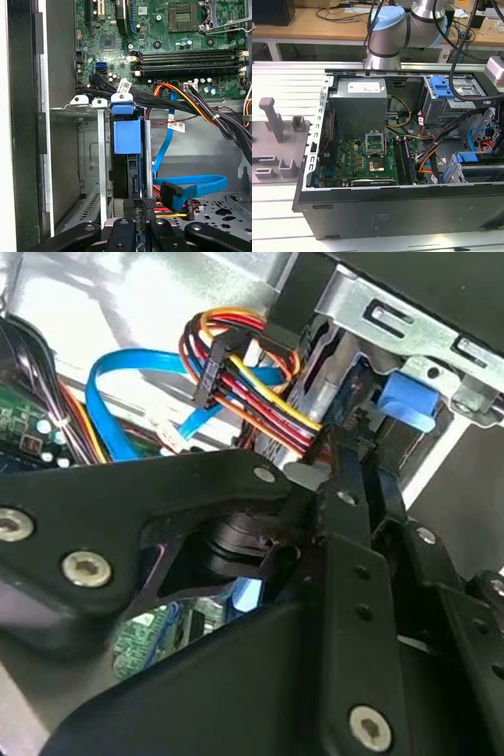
- Q: distance between the blue rail at [407, 397] and pixel [34, 513]?
- As the crow flies, the blue rail at [407, 397] to pixel [34, 513] is 106mm.
- Depth to pixel [68, 683], please.
- The distance from the camera to pixel [68, 683] is 69mm.
- please estimate depth for pixel [379, 292]
- Looking through the camera, pixel [379, 292] is about 122mm away.
- Checking: how far is pixel [34, 513] from my camera right now?
- The distance from the camera to pixel [34, 513] comes out to 77mm.
- Is the distance from the camera to the blue rail at [407, 397] smaller than the distance from the camera to pixel [42, 636]? (Y/N)
- N.
- From the camera, how far is pixel [53, 382]?
- In this image, the depth of pixel [53, 382] is roughly 238mm.
